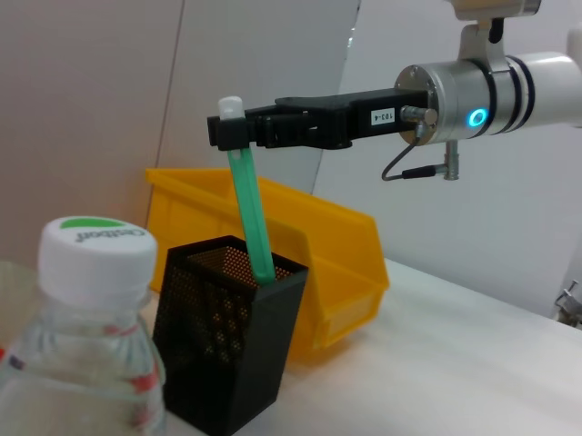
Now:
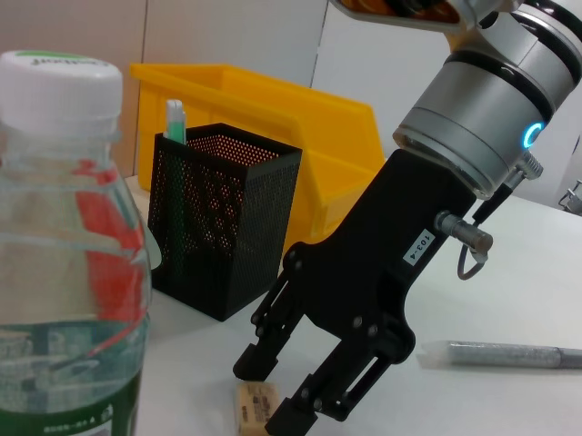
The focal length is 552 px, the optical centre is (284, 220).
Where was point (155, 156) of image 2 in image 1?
[166, 270]
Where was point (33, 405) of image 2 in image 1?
out of view
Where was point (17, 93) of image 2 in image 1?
[60, 266]
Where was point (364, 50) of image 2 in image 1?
[366, 154]
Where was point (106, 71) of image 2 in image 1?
[143, 242]
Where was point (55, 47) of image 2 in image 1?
[76, 155]
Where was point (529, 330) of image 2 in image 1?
out of view
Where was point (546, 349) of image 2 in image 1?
out of view
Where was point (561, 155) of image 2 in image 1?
[558, 264]
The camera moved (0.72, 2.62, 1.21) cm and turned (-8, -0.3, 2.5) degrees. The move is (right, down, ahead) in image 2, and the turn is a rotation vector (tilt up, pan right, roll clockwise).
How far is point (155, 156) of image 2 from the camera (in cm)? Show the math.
Match in image 1: (166, 270)
Lens distortion: small
Without the rotation = (166, 270) rotated by (8, 0.3, -2.5) degrees = (170, 198)
Shift in y = 198 − 156 = 42 px
Pixels from centre = 198 − 220 = -22 px
Depth = (focal length × move down − pixels from centre × move ahead) / shift = (552 × 2.62 − (-22) × 1.21) / 42 = (1446.24 − (-26.62)) / 42 = 1472.86 / 42 = 35.1 cm
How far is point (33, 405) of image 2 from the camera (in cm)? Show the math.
Match in image 1: out of view, so can't triangulate
Estimated depth ≈ 16.4 cm
